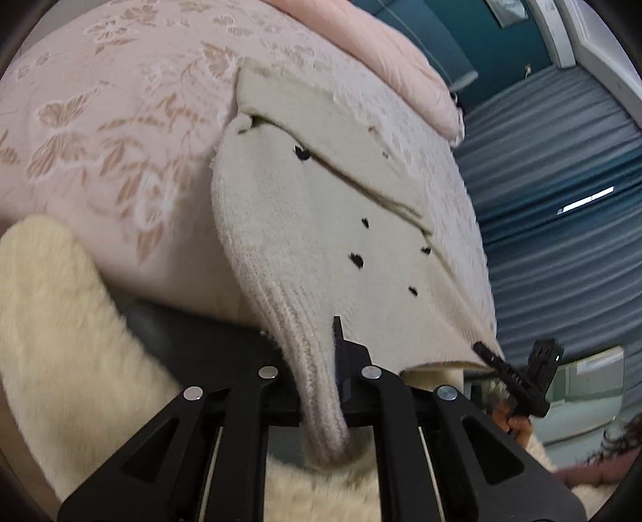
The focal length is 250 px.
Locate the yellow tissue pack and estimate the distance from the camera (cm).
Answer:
I don't see a yellow tissue pack.
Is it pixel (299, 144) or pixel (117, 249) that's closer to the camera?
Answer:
pixel (117, 249)
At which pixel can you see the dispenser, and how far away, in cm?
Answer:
I can't tell, because I don't see any dispenser.
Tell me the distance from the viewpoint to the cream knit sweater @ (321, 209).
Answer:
29.9 cm
